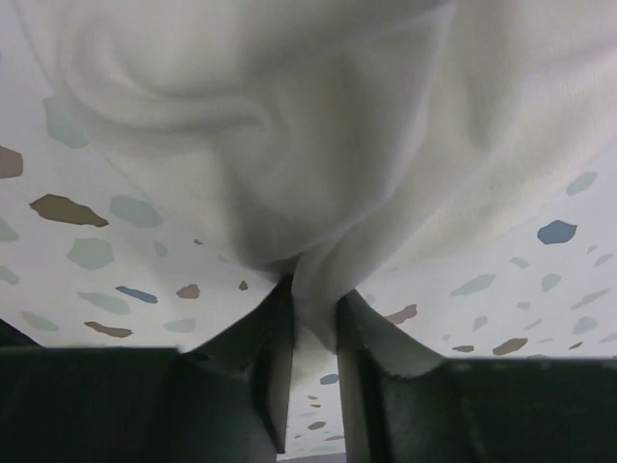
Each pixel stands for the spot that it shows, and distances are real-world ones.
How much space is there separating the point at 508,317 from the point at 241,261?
0.438ft

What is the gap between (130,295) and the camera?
0.15 meters

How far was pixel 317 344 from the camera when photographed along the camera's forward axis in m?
0.19

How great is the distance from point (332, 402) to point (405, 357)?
0.21 m

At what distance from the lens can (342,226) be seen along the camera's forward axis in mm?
125

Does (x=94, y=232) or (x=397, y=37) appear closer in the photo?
(x=397, y=37)

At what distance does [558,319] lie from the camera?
0.19m

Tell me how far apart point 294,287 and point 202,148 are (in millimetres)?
56

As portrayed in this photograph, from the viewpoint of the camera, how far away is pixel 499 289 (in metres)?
0.17

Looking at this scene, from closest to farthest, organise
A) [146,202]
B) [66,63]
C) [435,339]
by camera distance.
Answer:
1. [66,63]
2. [146,202]
3. [435,339]

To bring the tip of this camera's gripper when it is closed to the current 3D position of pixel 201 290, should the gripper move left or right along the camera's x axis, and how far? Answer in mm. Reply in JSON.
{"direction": "left", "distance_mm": 44}

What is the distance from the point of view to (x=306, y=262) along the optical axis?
13.9 cm

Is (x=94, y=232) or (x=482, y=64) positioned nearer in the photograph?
(x=482, y=64)

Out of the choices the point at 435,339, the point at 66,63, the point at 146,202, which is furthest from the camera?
the point at 435,339

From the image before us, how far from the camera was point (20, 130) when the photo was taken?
9.3 centimetres

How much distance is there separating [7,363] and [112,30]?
0.07 metres

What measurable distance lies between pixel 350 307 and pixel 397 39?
0.07 m

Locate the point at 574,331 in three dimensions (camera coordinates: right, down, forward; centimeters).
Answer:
(13.8, 5.0, 20.1)

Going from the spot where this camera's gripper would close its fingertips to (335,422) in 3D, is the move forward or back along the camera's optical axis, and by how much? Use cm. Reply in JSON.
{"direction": "forward", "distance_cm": 14.3}

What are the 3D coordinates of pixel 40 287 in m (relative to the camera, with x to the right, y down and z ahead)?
(-0.103, 0.019, 0.141)

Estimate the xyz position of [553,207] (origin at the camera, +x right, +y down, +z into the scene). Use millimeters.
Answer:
(81, -10, 128)

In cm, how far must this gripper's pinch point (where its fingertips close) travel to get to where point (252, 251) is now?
3.1

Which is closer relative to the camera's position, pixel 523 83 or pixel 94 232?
pixel 523 83

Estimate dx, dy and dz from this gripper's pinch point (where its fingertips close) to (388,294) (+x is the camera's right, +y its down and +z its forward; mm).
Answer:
(32, 6, 11)

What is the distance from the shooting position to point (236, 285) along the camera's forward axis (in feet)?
0.49

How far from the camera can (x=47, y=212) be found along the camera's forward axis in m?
0.11
